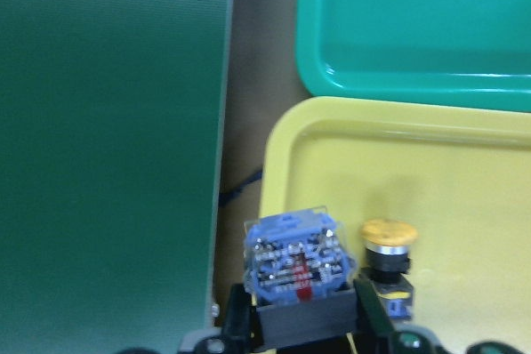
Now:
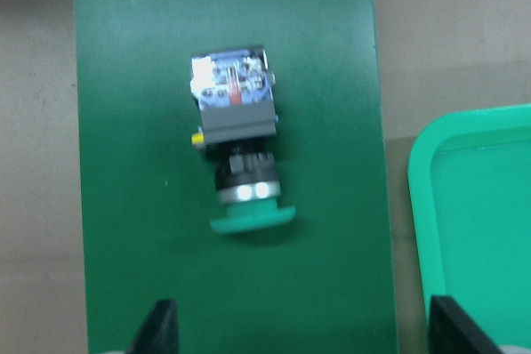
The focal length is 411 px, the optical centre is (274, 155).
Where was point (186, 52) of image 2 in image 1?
out of view
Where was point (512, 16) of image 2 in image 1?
out of view
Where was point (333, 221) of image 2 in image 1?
out of view
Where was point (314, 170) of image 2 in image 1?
out of view
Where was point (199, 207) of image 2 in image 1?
out of view
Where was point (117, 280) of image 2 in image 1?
out of view
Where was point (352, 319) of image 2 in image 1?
out of view
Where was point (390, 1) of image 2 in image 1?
out of view
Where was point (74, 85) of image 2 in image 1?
out of view
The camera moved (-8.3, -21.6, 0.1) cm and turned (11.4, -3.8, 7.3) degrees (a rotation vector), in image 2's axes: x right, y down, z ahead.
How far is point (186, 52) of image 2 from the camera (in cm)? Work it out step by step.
In image 1: out of view, so can't triangulate
Depth by eye ≈ 20.0 cm
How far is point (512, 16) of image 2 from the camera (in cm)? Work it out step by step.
In image 1: out of view, so can't triangulate
Depth by eye ≈ 29.2 cm
